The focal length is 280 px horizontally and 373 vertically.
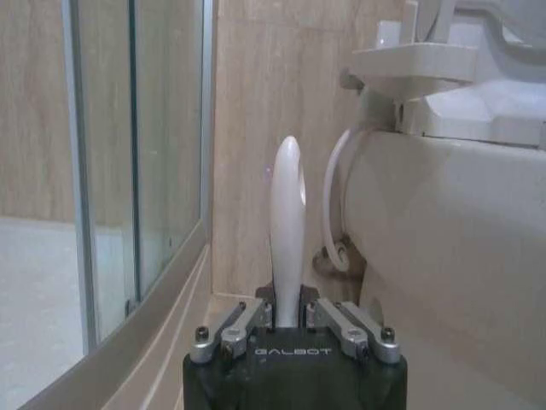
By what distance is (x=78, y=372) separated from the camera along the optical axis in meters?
0.327

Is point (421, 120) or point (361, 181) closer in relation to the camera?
point (421, 120)

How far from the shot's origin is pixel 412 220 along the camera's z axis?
1.349 feet

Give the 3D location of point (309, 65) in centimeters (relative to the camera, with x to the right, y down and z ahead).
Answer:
(8.8, -28.6, 72.5)

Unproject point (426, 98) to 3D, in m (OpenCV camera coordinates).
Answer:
(0.217, -0.120, 0.395)

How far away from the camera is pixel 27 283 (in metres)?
0.596

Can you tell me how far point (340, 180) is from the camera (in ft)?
2.269

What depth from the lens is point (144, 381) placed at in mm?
467

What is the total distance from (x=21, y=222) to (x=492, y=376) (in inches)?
42.70

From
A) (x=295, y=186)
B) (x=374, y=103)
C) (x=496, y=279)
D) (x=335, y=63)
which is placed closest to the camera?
(x=295, y=186)

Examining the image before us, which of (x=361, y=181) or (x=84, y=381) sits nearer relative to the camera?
(x=84, y=381)

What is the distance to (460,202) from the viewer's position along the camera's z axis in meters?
0.323

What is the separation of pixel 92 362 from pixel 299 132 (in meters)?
0.587

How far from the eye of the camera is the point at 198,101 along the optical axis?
72.0 cm

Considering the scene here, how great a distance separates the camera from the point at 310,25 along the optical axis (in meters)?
0.712

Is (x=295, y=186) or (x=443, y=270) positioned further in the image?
(x=443, y=270)

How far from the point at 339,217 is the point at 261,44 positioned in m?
0.393

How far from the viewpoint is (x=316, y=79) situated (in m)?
0.732

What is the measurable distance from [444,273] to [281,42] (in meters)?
0.562

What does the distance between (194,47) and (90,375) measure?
0.566 metres

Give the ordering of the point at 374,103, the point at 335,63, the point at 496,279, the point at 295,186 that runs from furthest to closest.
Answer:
1. the point at 335,63
2. the point at 374,103
3. the point at 496,279
4. the point at 295,186

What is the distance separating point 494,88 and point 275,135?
18.24 inches

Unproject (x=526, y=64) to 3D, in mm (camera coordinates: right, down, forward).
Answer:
(398, -174, 435)
